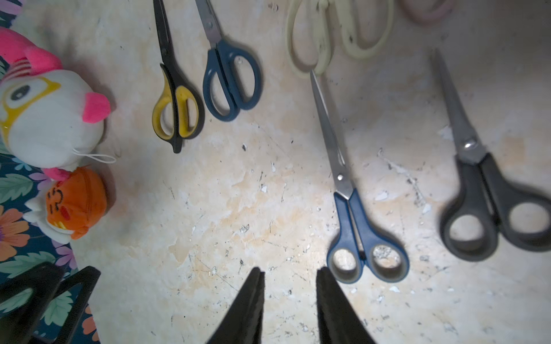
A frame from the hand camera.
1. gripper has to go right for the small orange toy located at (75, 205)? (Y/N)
N.
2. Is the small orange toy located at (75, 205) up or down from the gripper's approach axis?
down
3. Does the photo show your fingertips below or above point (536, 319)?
Above.
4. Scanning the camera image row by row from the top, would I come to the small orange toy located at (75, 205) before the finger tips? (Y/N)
Y.
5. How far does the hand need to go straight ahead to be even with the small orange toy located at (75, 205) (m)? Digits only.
0.156
